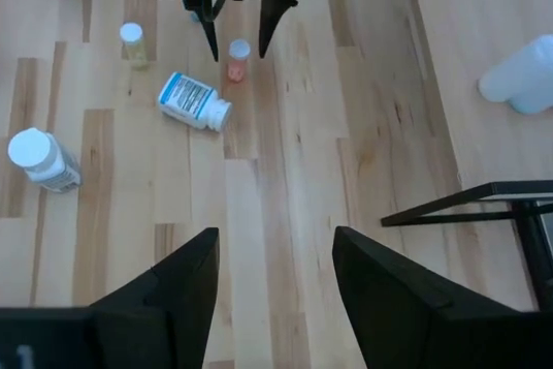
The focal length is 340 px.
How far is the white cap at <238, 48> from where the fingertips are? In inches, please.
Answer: 14.0 inches from the fingertips.
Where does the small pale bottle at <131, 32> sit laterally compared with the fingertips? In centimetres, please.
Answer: Estimate: 15.1 centimetres left.
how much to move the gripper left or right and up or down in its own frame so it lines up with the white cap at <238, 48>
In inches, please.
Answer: The sideways and vertical offset from the gripper's axis to the white cap at <238, 48> is 0.9 inches left and 2.7 inches up.
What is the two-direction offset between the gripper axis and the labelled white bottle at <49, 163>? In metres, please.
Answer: The gripper should go 0.213 metres left and 0.042 metres down.
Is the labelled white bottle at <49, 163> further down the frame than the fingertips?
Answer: No.
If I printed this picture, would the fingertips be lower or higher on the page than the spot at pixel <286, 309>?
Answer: In the picture, the fingertips appear higher than the spot at pixel <286, 309>.
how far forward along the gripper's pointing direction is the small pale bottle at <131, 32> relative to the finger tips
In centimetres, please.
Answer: It's 34.0 centimetres.
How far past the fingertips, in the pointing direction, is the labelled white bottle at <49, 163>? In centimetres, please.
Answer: Approx. 22.6 centimetres.
